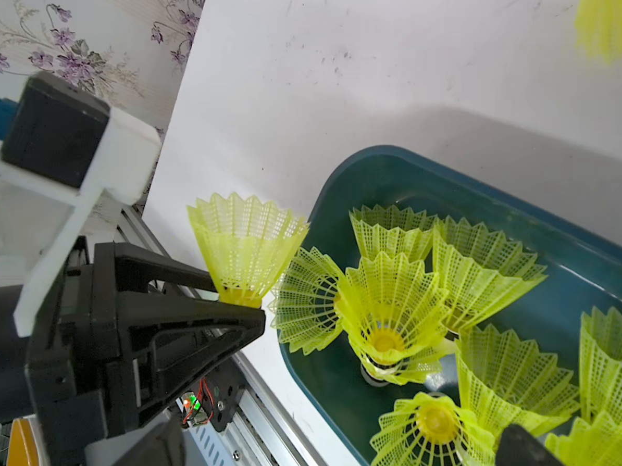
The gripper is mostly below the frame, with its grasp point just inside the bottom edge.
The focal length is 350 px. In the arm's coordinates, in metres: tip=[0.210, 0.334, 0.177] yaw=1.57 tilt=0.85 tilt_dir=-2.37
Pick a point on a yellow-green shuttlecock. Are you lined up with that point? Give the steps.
Yellow-green shuttlecock: pixel (249, 236)
Where the gripper would land if it went straight down: (472, 363)
Error right in the picture ≈ -0.096 m
Error up in the picture ≈ 0.065 m
Picture right, in the arm's axes = (cos(yaw), sin(yaw)) = (cos(1.57), sin(1.57)) = (0.001, 1.000)
Picture up, in the arm's axes = (-sin(yaw), cos(yaw)) = (-1.000, 0.001)
Move = error right × picture right + error up × picture up = -0.096 × (0.001, 1.000) + 0.065 × (-1.000, 0.001) = (-0.065, -0.096) m
Goal = tip + move = (0.210, 0.334) + (-0.065, -0.096) = (0.145, 0.238) m
Length of the move = √((-0.065)² + (-0.096)²) = 0.116 m
Lined up (within 0.02 m)? 0.116 ≥ 0.02, so no
